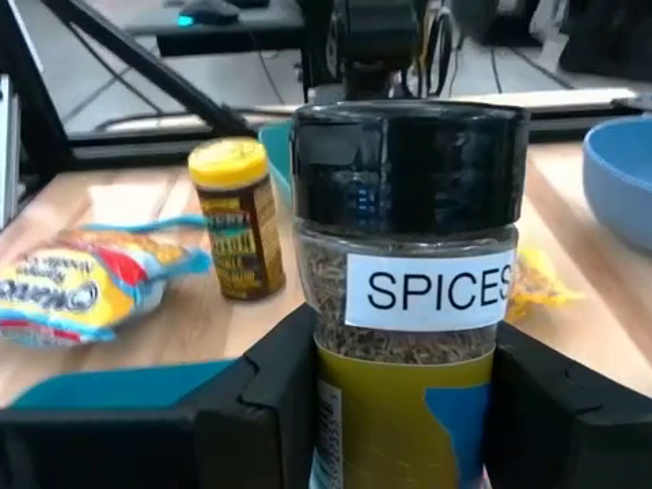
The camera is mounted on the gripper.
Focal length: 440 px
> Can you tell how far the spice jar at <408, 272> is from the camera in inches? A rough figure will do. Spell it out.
three inches
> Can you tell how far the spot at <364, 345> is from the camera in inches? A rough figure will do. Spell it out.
three inches
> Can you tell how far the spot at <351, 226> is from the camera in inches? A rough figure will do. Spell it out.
three inches
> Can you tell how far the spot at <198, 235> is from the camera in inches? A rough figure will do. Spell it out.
sixteen inches
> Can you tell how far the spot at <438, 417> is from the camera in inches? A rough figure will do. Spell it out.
three inches
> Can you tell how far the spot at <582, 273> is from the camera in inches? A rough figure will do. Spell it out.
thirteen inches
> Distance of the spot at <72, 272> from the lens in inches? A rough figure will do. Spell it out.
eleven inches
